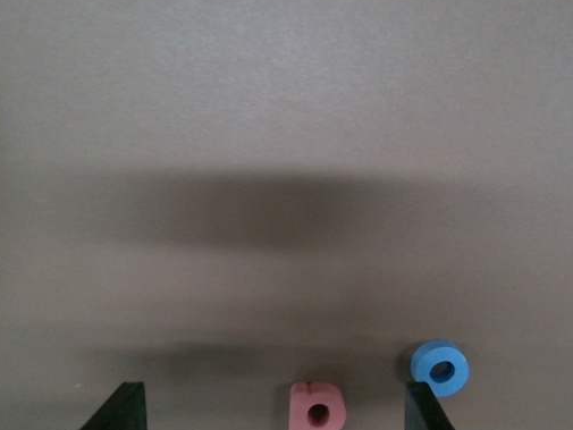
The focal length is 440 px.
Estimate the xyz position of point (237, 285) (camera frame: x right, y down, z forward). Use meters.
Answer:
(-0.021, 0.030, 0.188)

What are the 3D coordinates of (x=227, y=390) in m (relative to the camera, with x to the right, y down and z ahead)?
(-0.027, 0.080, 0.198)

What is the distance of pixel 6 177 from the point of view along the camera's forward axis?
17.7 cm

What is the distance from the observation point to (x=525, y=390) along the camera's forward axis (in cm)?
20.2

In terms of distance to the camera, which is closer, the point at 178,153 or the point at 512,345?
the point at 178,153

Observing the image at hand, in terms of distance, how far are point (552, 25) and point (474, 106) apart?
4.2cm

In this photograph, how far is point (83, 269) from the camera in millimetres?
185

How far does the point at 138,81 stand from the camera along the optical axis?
6.73 inches

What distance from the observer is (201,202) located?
0.181 meters

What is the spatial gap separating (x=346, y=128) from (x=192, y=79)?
0.206ft

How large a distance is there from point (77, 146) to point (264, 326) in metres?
0.106

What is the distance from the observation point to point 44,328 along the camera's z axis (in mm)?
190

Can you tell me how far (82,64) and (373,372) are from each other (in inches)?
6.95

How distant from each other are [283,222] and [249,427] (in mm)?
98

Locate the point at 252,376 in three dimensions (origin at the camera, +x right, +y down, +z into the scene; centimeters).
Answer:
(-1.5, 7.3, 19.7)

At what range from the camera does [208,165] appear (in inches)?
7.00

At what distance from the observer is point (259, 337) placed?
0.633 ft

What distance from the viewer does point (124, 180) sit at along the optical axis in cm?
17.8

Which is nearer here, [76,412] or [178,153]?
[178,153]

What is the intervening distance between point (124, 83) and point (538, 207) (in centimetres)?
17.7
